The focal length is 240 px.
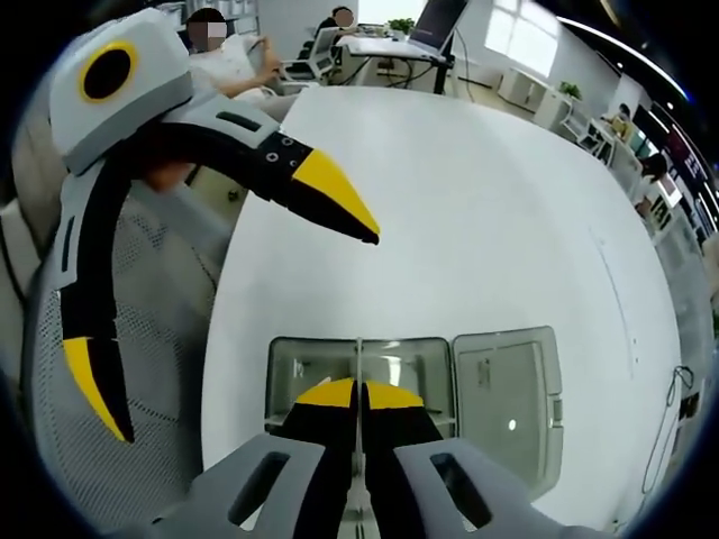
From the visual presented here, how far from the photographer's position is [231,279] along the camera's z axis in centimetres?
21.0

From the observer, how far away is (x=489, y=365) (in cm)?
15.2

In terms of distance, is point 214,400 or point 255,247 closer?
point 214,400

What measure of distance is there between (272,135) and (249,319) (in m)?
0.157

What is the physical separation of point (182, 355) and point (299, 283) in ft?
0.492

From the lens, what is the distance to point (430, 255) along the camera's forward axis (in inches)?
9.06

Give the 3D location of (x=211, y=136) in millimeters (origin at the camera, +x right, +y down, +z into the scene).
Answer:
(-67, -62, 78)

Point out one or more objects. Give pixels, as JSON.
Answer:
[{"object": "thin clear divider", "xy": [360, 362]}, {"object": "grey chair", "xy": [135, 338]}]

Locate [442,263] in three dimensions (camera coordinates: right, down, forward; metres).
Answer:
(0.081, -0.011, 0.226)

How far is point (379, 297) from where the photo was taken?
8.15 inches

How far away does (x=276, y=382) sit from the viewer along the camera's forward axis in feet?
0.463

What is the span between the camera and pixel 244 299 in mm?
201

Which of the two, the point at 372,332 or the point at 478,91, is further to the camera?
the point at 478,91

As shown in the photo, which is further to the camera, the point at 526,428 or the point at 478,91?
the point at 478,91

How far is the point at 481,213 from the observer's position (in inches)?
10.36

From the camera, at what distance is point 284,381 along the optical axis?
15.7 cm

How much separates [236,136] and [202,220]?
166 mm

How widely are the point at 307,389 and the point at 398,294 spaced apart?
0.366ft
